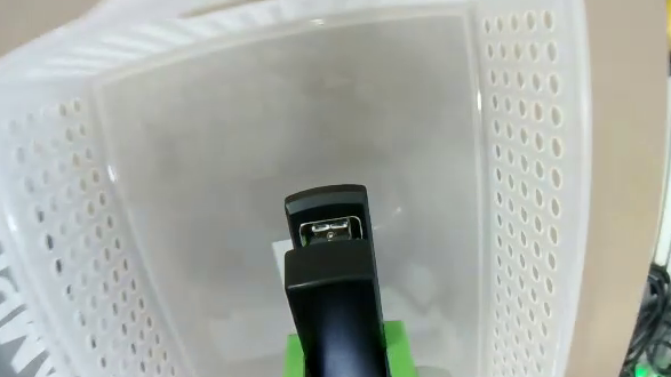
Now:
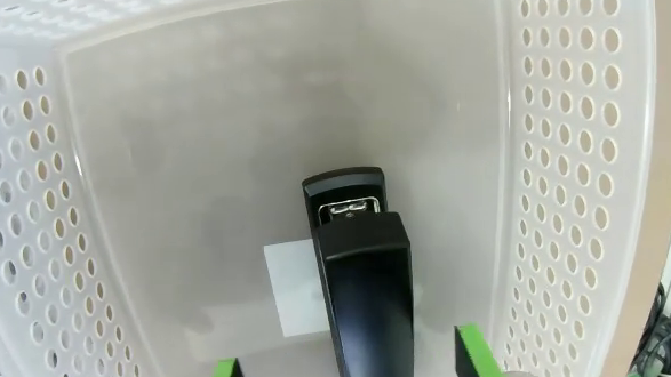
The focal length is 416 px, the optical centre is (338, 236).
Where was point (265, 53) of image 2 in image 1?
[265, 80]
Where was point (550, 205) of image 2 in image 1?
[517, 198]
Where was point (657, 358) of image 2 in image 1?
[668, 346]
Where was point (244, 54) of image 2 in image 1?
[247, 82]
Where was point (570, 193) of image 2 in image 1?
[531, 187]
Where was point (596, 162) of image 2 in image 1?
[547, 158]
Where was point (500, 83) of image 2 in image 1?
[470, 93]
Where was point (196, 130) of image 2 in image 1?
[211, 147]
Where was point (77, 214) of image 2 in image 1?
[113, 219]
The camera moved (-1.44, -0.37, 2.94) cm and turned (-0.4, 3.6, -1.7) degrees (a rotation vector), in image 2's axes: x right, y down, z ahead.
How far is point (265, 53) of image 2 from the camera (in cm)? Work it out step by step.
Match in image 1: (265, 80)
Lens distortion: too large to triangulate
Estimated depth ≈ 14.4 cm
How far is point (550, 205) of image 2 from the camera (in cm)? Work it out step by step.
Match in image 1: (517, 198)
Lens distortion: too large to triangulate
Estimated depth ≈ 15.3 cm
